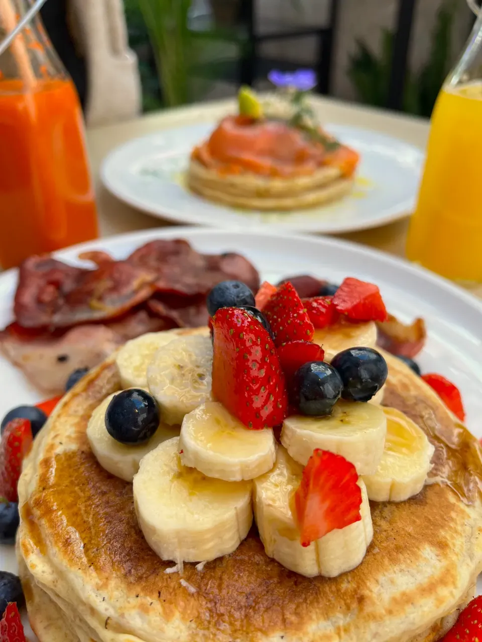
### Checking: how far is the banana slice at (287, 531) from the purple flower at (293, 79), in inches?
about 17.9 in

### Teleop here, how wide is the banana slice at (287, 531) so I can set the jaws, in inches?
about 1.3 in

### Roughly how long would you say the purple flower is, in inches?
about 1.5 in

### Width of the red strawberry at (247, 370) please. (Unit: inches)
about 0.8 in

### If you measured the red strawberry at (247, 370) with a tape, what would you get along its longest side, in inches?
about 1.5 in

